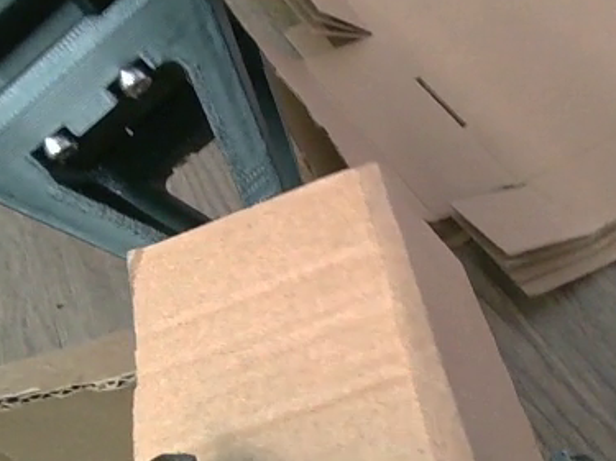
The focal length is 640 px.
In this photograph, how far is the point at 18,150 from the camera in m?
0.136

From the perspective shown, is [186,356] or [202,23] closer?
[186,356]

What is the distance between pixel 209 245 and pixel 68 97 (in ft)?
0.145

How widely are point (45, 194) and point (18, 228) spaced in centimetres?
31.8

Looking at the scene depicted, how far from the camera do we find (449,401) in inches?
3.66

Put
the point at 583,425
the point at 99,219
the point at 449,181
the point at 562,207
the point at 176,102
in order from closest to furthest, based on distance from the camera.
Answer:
the point at 99,219, the point at 176,102, the point at 583,425, the point at 562,207, the point at 449,181

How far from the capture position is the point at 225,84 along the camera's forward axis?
5.32 inches

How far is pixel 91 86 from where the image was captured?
0.440 feet

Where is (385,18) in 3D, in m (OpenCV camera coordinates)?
(0.061, -0.164, 0.501)

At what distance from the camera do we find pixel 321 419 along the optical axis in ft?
0.309

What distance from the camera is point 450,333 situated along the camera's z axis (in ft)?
0.362

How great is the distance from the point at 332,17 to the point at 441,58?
0.084 m

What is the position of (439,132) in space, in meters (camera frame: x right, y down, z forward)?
(0.087, -0.065, 0.422)

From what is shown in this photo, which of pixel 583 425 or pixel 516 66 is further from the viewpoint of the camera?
pixel 516 66

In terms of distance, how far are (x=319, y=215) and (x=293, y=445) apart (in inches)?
1.59

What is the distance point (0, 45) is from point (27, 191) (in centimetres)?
2.9

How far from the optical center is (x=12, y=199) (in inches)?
5.47

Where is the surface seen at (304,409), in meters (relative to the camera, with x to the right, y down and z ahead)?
(0.000, 0.027, 0.096)

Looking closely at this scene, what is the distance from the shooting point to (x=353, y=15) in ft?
1.645

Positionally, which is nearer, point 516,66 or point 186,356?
point 186,356

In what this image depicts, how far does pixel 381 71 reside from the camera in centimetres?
46.5

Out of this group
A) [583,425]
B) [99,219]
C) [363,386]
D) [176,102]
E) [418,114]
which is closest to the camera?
[363,386]
